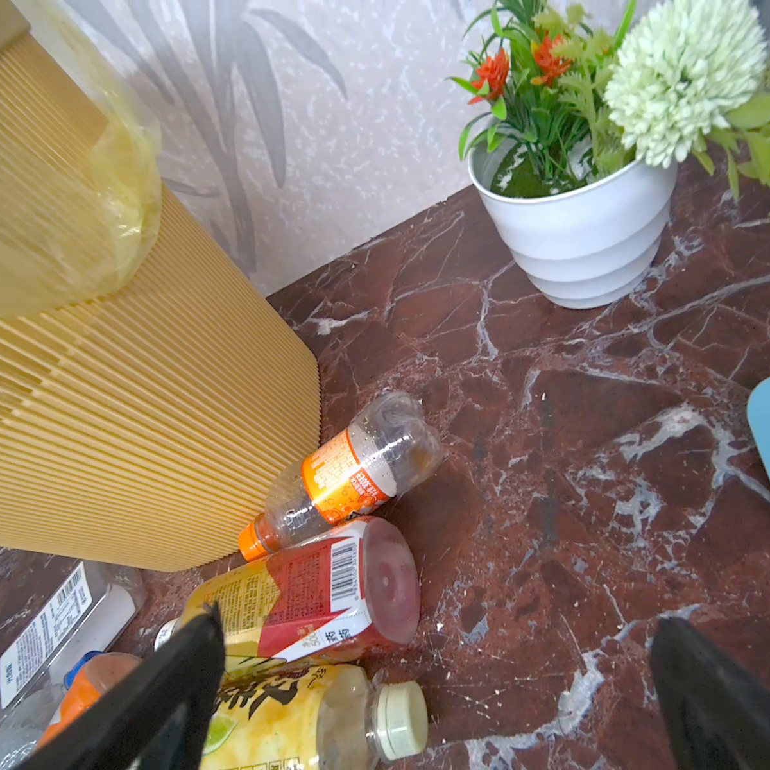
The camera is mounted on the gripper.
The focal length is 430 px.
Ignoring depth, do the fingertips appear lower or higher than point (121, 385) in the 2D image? Lower
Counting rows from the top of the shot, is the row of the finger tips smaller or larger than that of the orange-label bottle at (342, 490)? Larger
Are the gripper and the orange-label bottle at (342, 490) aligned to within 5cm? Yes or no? No
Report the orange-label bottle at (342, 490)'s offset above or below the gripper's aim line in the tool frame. 97mm down
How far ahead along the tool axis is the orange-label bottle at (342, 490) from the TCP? ~166mm
